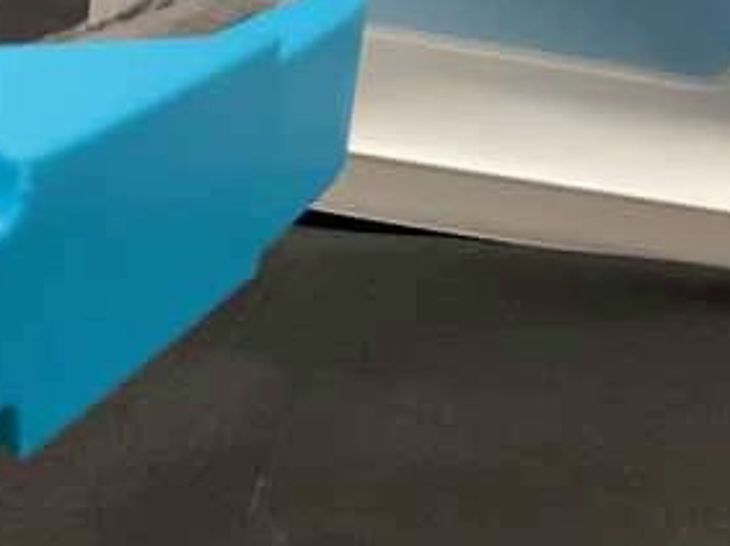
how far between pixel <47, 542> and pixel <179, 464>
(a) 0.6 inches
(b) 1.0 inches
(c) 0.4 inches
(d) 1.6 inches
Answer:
d
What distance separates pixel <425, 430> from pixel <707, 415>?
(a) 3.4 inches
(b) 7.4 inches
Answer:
a
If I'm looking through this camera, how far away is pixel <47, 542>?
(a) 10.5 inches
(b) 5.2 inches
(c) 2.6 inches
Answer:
a
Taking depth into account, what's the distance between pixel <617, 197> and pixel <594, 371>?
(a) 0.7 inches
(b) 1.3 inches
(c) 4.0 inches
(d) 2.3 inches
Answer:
d
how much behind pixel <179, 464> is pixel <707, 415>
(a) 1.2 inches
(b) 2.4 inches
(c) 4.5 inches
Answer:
b
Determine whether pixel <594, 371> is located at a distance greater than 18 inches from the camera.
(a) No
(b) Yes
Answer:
a
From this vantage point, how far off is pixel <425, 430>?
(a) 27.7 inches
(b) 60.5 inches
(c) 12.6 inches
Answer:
c
